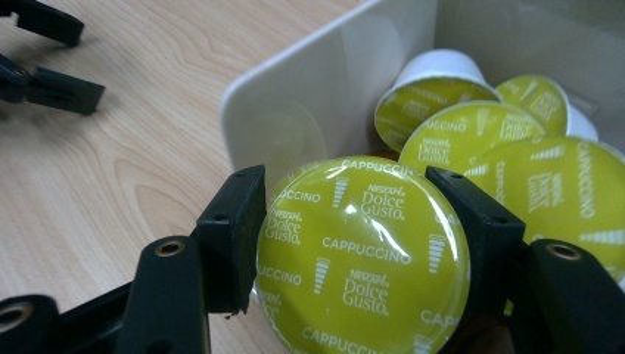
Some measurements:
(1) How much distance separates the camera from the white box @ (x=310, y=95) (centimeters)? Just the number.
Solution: 11.4
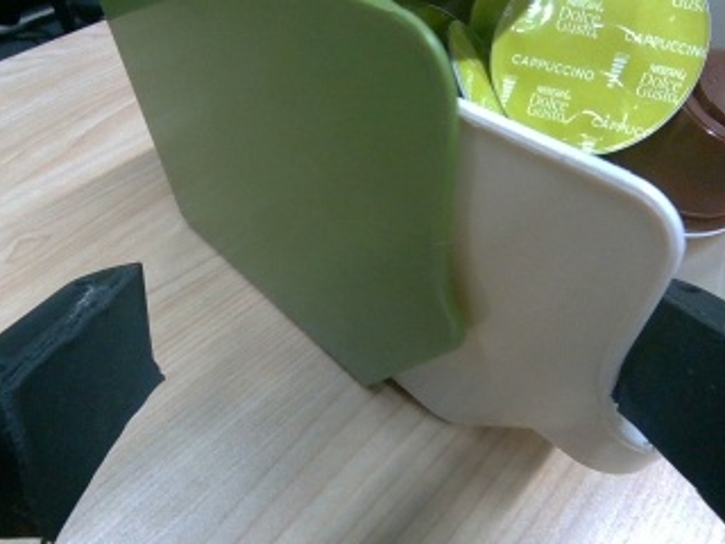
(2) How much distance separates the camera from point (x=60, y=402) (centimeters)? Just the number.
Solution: 6.5
